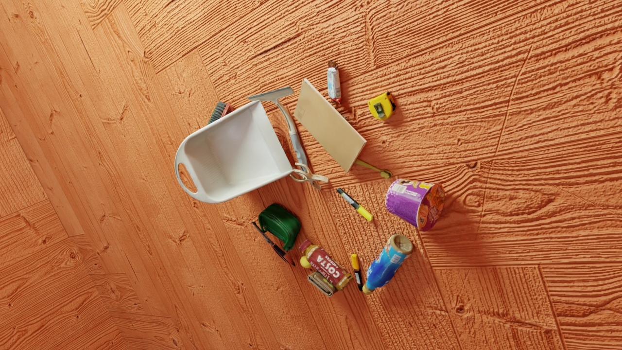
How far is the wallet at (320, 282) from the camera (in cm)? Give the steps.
Opposite edges: (310, 273), (332, 295)
Actual span across the view ~ 9.0 cm
Span in pixels = sqrt((332 - 310)**2 + (295 - 273)**2) = 31 px
Focal length ~ 450 px
Distance from the camera = focal length * actual span / span in pixels = 450 * 9.0 / 31 = 130.6 cm
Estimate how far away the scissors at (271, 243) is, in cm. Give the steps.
Opposite edges: (251, 223), (294, 266)
Actual span across the view ~ 18.3 cm
Span in pixels = sqrt((294 - 251)**2 + (266 - 223)**2) = 61 px
Distance from the camera = focal length * actual span / span in pixels = 450 * 18.3 / 61 = 135.0 cm
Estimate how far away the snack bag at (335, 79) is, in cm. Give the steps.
Opposite edges: (330, 60), (336, 102)
Actual span across the view ~ 10.0 cm
Span in pixels = sqrt((336 - 330)**2 + (102 - 60)**2) = 42 px
Distance from the camera = focal length * actual span / span in pixels = 450 * 10.0 / 42 = 107.1 cm
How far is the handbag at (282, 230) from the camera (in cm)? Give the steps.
Opposite edges: (260, 212), (294, 243)
Actual span across the view ~ 14.0 cm
Span in pixels = sqrt((294 - 260)**2 + (243 - 212)**2) = 46 px
Distance from the camera = focal length * actual span / span in pixels = 450 * 14.0 / 46 = 137.0 cm
